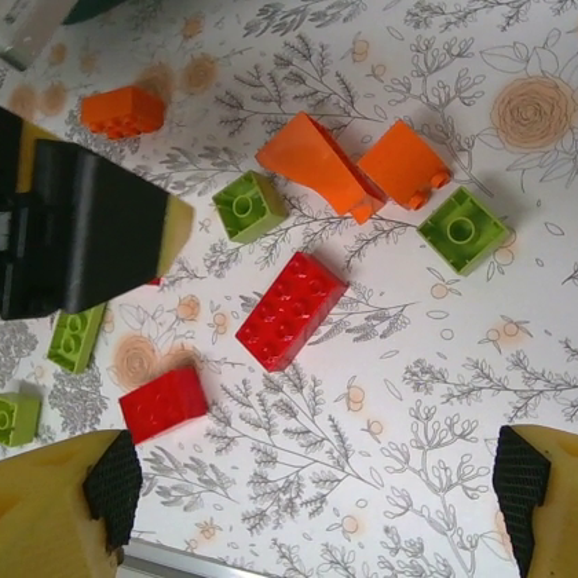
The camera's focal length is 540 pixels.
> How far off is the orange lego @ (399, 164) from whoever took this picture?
27.4 cm
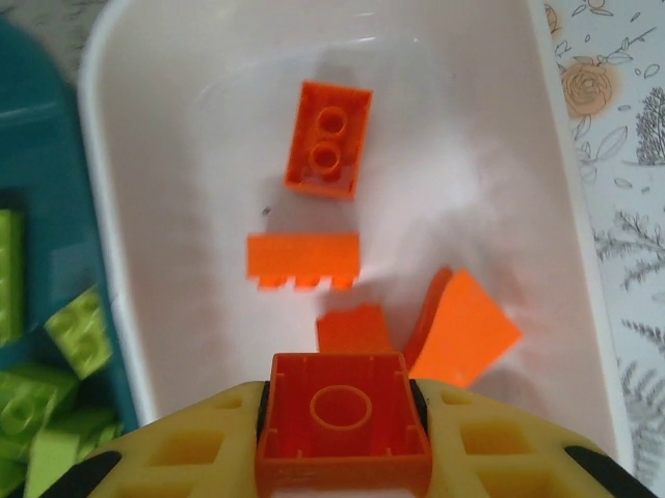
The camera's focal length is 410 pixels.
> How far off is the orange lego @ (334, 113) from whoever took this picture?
18.0 cm
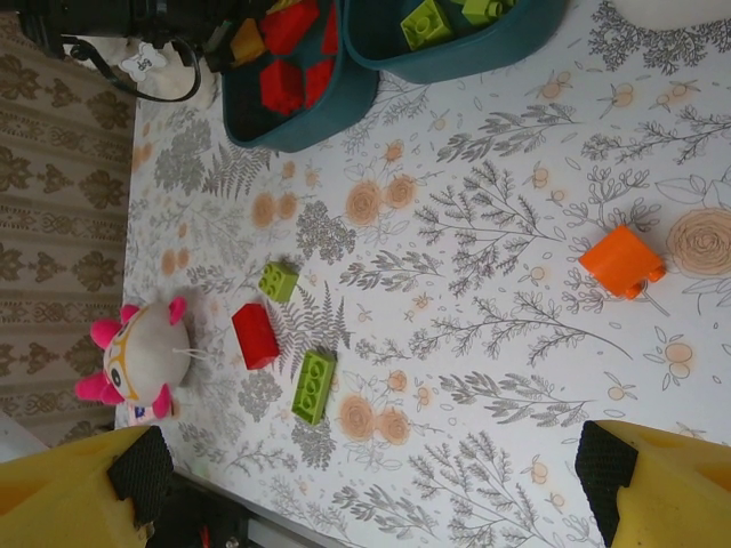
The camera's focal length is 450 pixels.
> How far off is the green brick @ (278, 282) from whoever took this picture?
45.0 cm
